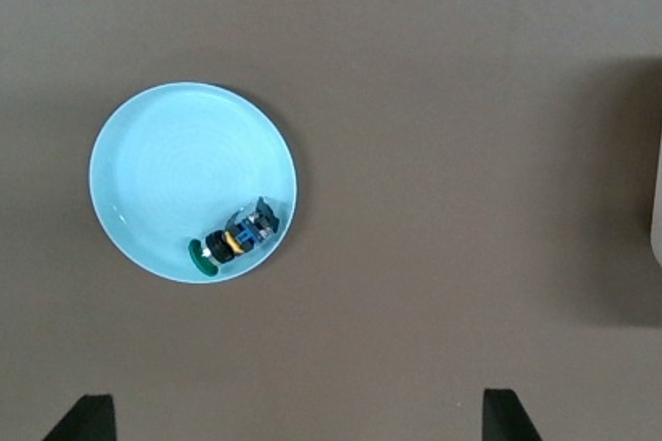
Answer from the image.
how to center the jaws on the blue plate at [188, 152]? left or right, up or down, how much
=> Left: 12.9 cm, up: 4.1 cm
how far in front of the tool tip is the blue plate at [188, 152], along the approach
=> 40.2 cm
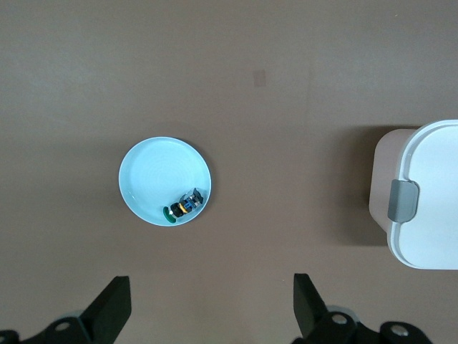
how to center the jaws on the blue plate at [161, 168]? left or right, up or down, how much
=> Left: 13.2 cm, up: 4.1 cm
how far in front of the tool tip is the blue plate at [161, 168], along the approach
=> 40.1 cm
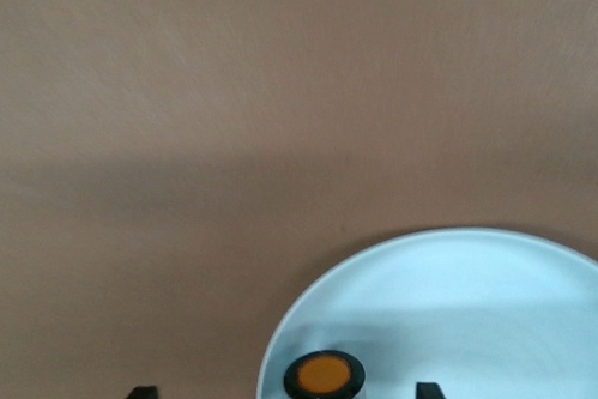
how to center the jaws on the blue plate at [545, 351]? left or right, up or down, how much
=> Right: 11.1 cm, up: 0.1 cm
how far in front of the tool tip is the blue plate at [545, 351], along the approach
=> 4.0 cm
